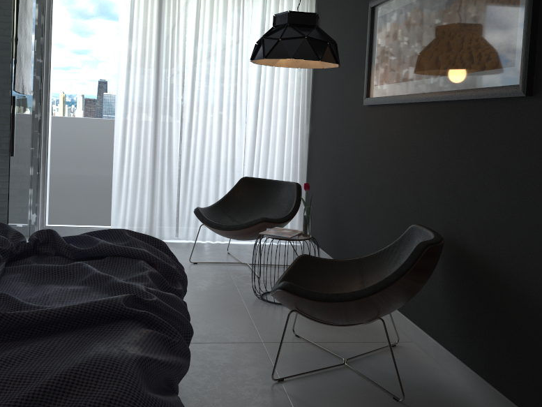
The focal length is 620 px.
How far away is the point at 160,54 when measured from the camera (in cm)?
559

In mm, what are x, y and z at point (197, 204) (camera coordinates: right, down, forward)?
(-702, 12, 5841)

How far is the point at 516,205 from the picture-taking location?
2561 mm

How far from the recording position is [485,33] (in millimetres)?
2793

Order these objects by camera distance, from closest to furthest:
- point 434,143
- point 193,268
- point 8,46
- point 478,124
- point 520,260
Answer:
1. point 520,260
2. point 478,124
3. point 434,143
4. point 8,46
5. point 193,268

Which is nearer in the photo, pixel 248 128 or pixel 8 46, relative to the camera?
pixel 8 46

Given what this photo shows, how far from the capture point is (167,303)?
2.29 meters

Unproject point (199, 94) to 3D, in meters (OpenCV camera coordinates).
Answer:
(-0.67, -1.02, 5.71)

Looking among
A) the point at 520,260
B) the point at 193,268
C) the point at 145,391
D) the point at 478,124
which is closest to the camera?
the point at 145,391

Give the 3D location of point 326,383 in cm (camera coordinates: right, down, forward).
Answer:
(25, 82, 289)

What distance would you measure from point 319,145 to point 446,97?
2.54m

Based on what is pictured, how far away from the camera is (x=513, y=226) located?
258cm

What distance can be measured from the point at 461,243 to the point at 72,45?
4.10 meters

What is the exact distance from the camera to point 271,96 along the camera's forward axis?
19.0 ft

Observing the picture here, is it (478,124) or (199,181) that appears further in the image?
(199,181)

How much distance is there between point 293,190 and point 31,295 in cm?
317

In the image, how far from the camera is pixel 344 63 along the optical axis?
4.91 meters

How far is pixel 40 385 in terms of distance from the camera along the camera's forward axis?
1.58m

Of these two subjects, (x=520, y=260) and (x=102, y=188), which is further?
(x=102, y=188)

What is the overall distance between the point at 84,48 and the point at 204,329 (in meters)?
3.27

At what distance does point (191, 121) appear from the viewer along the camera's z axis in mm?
5683

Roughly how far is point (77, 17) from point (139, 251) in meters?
3.76

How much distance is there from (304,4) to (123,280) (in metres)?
4.12
